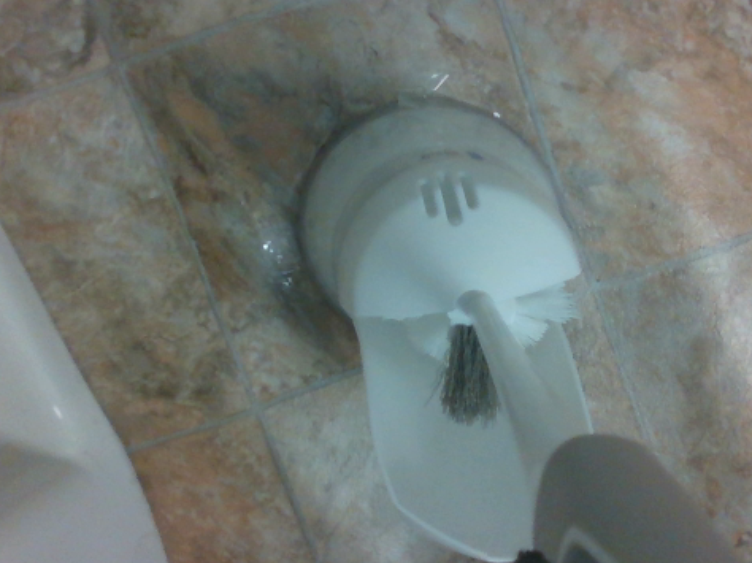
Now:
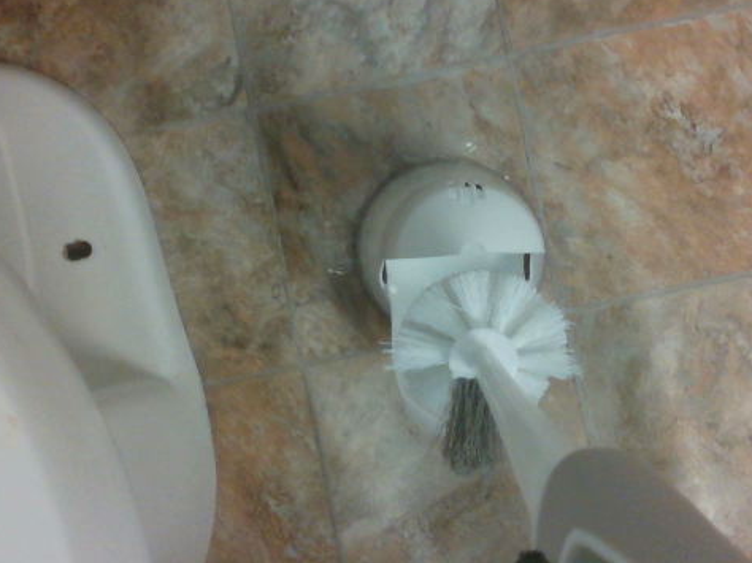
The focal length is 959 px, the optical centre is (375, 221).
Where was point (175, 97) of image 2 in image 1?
[0, 64]
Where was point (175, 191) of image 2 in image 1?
[30, 198]
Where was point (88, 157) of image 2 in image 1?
out of view
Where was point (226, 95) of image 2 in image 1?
[75, 50]
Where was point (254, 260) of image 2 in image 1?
[164, 278]
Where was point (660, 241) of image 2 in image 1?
[720, 173]
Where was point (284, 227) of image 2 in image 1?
[197, 227]
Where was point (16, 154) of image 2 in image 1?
out of view
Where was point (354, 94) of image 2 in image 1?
[263, 23]
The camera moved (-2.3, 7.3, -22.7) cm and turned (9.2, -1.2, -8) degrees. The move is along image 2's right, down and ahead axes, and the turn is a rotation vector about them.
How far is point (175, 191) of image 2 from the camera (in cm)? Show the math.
Same point in image 1: (30, 198)
Lens distortion: small
With the camera's turn undone = (30, 198) rotated by (-9.2, 1.2, 8) degrees = (47, 305)
Parallax in x = 47 − 175 = -128 px
Pixels from centre = 47 − 375 = -328 px
Depth = (focal length × move right − pixels from centre × move ahead) / parallax = (959 × (-2.3) − (-328) × (-22.7)) / (-128) = (-2205.7 − 7445.6) / (-128) = -9651.3 / (-128) = 75.4 cm
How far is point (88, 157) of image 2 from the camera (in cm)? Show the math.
Same point in image 1: out of view, so can't triangulate
Depth by eye ≈ 75.9 cm
